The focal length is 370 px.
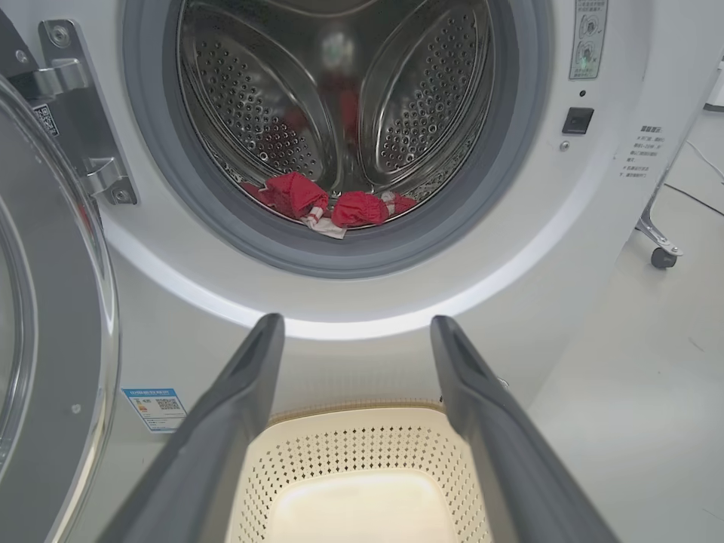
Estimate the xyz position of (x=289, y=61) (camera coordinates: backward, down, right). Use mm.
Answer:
(-530, -310, -106)

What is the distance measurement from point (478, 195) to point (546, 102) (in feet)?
0.277

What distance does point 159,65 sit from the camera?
232 mm

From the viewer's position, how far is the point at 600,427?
54.6cm

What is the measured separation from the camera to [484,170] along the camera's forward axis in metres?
0.303

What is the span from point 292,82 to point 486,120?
35.9cm

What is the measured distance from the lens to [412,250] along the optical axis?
344mm

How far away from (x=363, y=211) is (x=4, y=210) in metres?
0.278

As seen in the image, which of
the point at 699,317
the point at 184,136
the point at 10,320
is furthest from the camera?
the point at 699,317

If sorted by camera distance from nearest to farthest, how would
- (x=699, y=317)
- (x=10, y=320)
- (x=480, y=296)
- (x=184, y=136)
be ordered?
(x=10, y=320) → (x=184, y=136) → (x=480, y=296) → (x=699, y=317)

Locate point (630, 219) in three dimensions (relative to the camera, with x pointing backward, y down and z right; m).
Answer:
(-0.319, -0.046, 0.238)

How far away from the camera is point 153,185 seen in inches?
11.27

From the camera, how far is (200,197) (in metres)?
0.294

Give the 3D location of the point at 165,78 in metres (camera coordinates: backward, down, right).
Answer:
(-0.241, -0.130, -0.132)

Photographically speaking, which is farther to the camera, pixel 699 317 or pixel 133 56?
pixel 699 317

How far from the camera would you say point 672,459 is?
511 millimetres

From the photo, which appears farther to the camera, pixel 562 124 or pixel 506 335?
pixel 506 335

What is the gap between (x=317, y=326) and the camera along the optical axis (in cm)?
39.3

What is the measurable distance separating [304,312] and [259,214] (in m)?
0.111

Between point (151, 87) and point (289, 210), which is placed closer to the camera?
point (151, 87)

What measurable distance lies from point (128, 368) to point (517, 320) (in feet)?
1.419

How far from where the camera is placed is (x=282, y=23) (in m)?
0.495

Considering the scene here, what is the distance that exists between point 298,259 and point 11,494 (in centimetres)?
24.1
